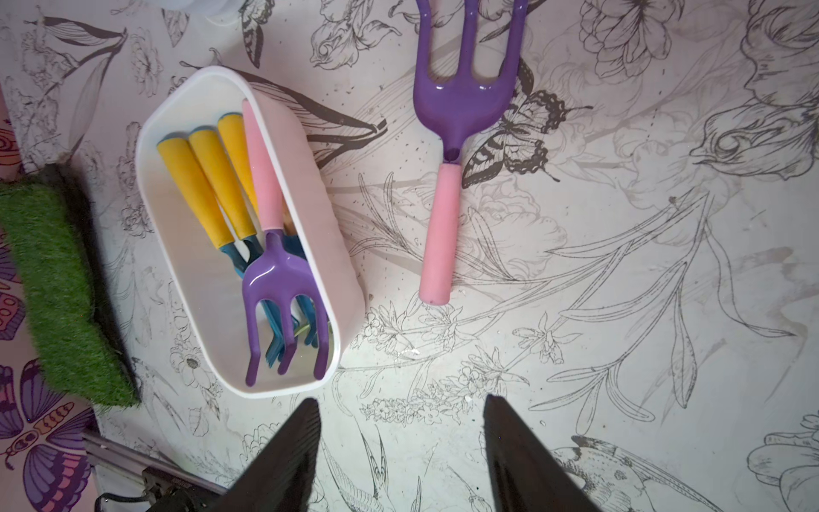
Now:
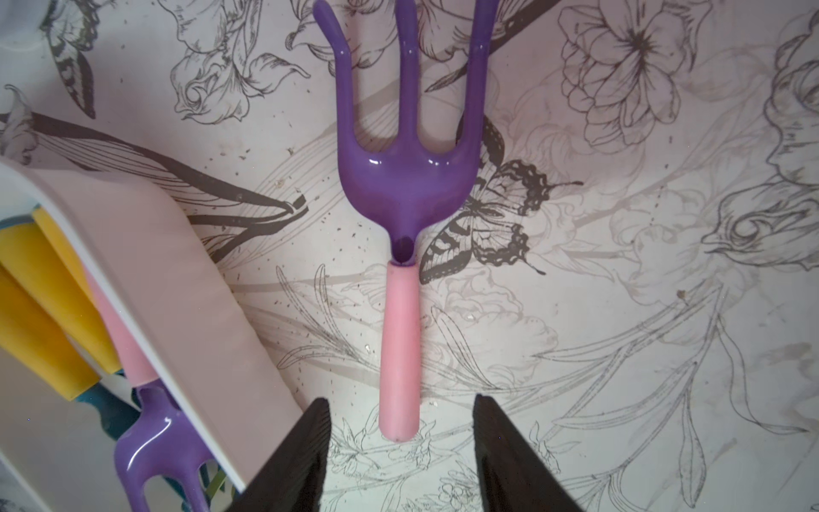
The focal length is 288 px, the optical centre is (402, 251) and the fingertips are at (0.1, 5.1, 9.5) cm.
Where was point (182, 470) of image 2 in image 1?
[282, 300]
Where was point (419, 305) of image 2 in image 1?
[459, 205]
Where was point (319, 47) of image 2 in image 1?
[410, 14]
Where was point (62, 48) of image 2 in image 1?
[248, 23]
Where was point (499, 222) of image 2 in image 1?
[526, 139]
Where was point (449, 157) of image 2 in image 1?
[492, 83]
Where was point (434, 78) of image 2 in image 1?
[487, 32]
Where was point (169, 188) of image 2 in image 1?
[296, 115]
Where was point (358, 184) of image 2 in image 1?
[425, 104]
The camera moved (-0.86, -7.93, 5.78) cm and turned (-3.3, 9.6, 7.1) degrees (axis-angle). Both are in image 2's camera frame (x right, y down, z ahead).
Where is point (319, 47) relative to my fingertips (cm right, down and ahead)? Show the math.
Same point in image 1: (410, 14)
Lens distortion: small, but non-square pixels can throw off triangulation
Estimated depth ≈ 14.3 cm
Right of the camera ≈ -4.1 cm
Down from the camera ≈ -9.4 cm
Offset = (right, down, depth) - fingertips = (-4.1, -9.4, 14.3) - (0.1, 5.1, 9.5) = (-4.2, -14.5, 4.8) cm
Would the fingertips close on that exact spot? no
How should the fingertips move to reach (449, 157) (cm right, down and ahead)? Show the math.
Same point in image 1: (492, 83)
Lens distortion: small, but non-square pixels can throw off triangulation
Estimated depth ≈ 13.8 cm
Right of the camera ≈ 2.3 cm
Down from the camera ≈ -4.2 cm
Offset = (right, down, depth) - fingertips = (2.3, -4.2, 13.8) - (0.1, 5.1, 9.5) = (2.2, -9.3, 4.3) cm
Would the fingertips close on that exact spot? no
